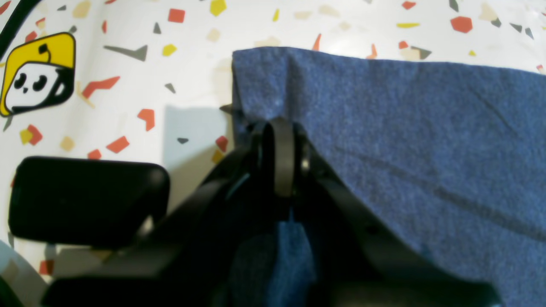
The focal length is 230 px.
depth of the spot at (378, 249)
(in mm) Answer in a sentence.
Along the camera's viewing axis, the spot at (378, 249) is 57 millimeters out.
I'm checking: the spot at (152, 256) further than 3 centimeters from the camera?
Yes
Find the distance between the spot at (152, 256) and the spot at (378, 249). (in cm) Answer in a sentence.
The direct distance between the spot at (152, 256) and the spot at (378, 249) works out to 5.4 centimeters.
